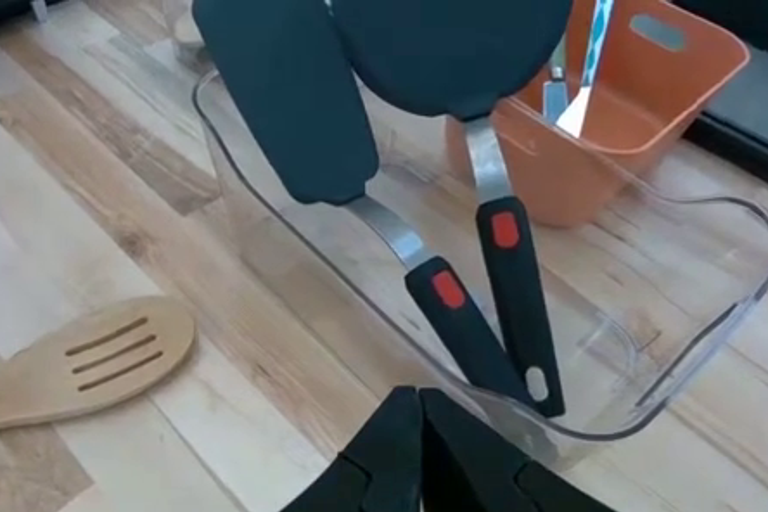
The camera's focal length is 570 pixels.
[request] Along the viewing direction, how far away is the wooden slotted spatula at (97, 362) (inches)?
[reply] 11.7 in
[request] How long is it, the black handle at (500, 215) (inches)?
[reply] 4.5 in
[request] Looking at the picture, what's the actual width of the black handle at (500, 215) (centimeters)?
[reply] 2.3 cm
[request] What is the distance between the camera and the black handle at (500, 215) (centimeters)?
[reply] 29.8 cm
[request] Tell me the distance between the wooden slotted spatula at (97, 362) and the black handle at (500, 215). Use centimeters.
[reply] 22.7 cm
